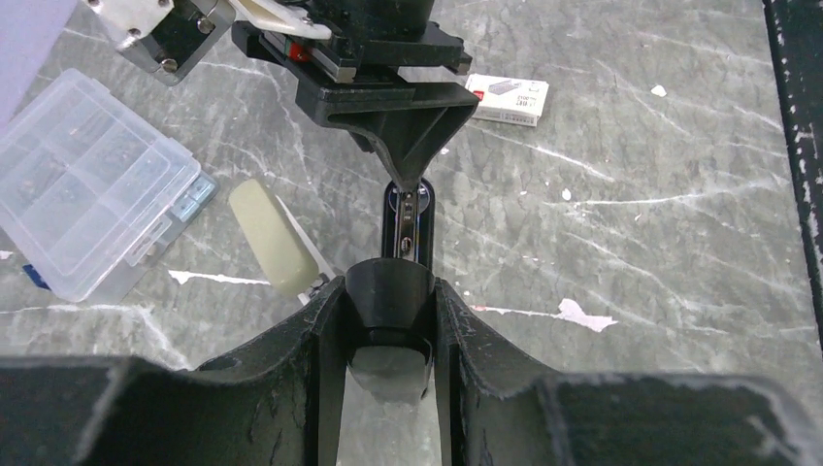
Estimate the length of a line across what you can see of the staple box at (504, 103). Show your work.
Actual size: about 3.2 cm
Endpoints: (503, 122), (507, 78)
Apparent size = sqrt((507 - 503)^2 + (122 - 78)^2) = 44 px
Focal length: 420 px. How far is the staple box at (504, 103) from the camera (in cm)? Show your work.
Depth = focal length * actual size / apparent size = 420 * 3.2 / 44 = 30.5 cm
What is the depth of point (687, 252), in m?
0.257
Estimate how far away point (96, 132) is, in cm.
35.4
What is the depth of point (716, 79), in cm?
29.6
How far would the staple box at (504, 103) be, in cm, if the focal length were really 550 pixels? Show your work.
Depth = focal length * actual size / apparent size = 550 * 3.2 / 44 = 40.0 cm
